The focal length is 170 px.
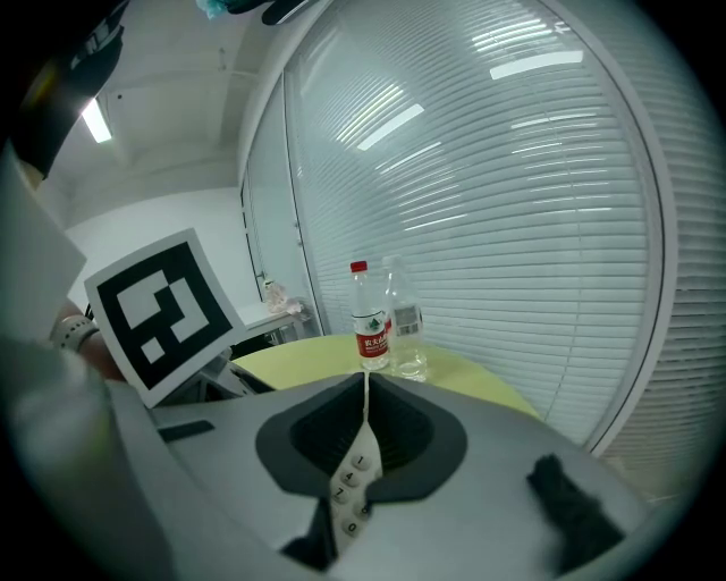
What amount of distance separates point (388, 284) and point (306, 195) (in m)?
0.700

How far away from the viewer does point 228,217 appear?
210.7 cm

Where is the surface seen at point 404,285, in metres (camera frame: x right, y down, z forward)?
(0.060, -0.005, 0.256)

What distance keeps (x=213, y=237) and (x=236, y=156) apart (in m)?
1.491

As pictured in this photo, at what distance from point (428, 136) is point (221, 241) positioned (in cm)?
291.5

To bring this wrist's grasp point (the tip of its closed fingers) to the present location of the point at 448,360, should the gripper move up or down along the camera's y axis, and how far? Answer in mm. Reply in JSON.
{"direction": "down", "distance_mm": 100}

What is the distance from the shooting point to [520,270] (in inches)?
10.28

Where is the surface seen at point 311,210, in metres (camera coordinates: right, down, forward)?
(-0.245, -0.360, 0.727)

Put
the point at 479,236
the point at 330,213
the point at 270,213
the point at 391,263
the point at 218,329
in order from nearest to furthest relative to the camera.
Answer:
1. the point at 218,329
2. the point at 391,263
3. the point at 479,236
4. the point at 330,213
5. the point at 270,213

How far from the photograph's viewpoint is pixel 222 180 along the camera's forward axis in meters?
2.000

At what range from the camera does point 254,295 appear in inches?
93.67

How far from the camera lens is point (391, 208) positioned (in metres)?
0.437

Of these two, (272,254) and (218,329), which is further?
(272,254)

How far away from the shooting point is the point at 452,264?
364 millimetres

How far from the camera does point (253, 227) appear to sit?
1659 mm

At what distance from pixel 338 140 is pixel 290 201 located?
438 millimetres

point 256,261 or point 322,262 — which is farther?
point 256,261

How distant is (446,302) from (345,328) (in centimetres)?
50.3

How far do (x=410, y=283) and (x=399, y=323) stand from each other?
0.065 metres

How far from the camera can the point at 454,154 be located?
0.928ft

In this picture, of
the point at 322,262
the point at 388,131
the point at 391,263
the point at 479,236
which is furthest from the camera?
the point at 322,262

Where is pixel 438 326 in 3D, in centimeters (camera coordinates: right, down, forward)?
(19.5, 9.9, 42.7)

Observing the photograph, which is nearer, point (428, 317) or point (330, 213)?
point (428, 317)

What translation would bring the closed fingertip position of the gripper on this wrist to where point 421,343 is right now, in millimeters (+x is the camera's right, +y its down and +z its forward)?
(99, 36, 157)

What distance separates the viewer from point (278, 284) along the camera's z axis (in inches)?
38.82

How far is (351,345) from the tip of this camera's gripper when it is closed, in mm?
393

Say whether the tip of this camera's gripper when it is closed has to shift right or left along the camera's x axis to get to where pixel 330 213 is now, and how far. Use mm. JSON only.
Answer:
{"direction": "left", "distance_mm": 126}
